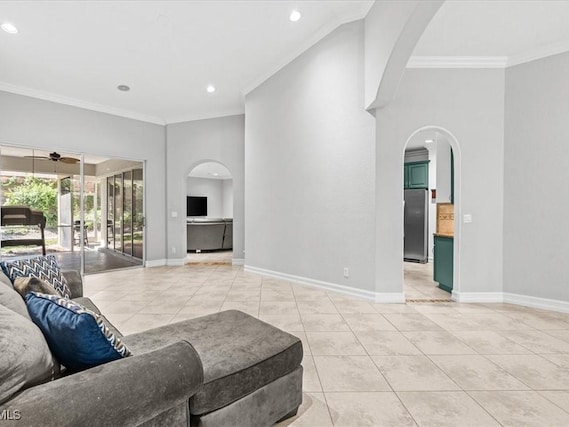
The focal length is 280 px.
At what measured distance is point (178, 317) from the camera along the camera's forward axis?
3135 mm

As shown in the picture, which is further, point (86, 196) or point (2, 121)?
point (86, 196)

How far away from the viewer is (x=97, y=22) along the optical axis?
3.35 meters

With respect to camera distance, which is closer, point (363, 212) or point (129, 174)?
point (363, 212)

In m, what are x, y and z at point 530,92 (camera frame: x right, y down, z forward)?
(3.10, -1.53, 3.75)

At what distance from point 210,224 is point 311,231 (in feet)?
14.9

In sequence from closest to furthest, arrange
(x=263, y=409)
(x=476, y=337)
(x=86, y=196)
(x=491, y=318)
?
(x=263, y=409) → (x=476, y=337) → (x=491, y=318) → (x=86, y=196)

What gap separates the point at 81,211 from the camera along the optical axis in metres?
5.34

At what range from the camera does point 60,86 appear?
473 centimetres

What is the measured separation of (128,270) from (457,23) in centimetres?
662

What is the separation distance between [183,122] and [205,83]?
1.64 m

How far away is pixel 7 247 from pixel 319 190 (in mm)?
5262

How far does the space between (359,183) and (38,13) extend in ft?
14.0

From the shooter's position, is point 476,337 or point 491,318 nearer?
point 476,337

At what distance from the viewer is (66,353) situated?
1064 mm

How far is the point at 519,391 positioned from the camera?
196cm

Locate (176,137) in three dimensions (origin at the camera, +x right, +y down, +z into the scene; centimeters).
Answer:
(-248, -174, 640)

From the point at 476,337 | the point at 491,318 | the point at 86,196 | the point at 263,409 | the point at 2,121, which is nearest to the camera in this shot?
the point at 263,409

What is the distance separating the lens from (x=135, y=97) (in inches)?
210

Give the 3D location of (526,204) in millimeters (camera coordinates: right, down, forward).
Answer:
(3068, -114, 3761)

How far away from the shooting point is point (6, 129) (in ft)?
14.7

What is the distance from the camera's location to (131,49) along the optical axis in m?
3.93

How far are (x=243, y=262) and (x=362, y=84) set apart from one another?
429 centimetres
